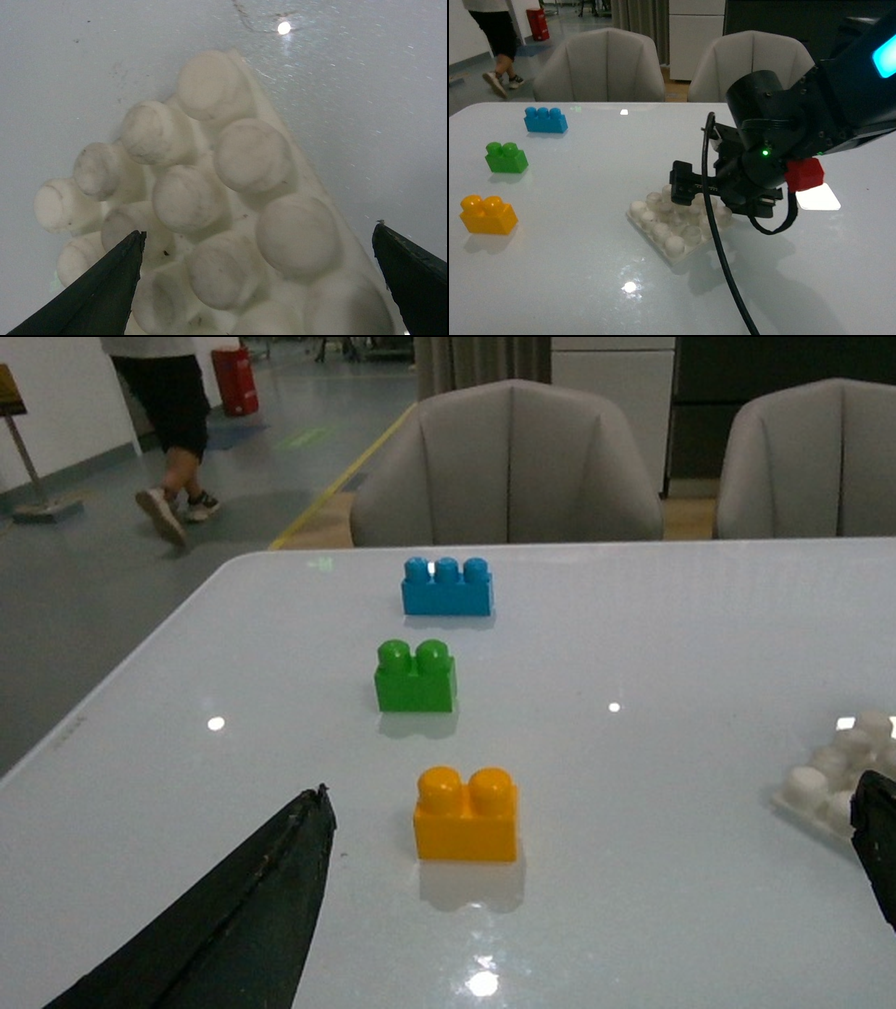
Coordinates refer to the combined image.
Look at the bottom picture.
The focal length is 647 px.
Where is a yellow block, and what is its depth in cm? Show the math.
Location: (465, 816)
Opposite edges: (415, 814), (517, 814)
Span in the image = 517 - 415 = 102 px
True span: about 6.3 cm
Distance from the camera = focal length * true span / span in the image = 647 * 6.3 / 102 = 40.0 cm
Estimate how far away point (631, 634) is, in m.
0.672
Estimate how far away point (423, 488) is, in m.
1.053
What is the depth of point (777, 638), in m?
0.657
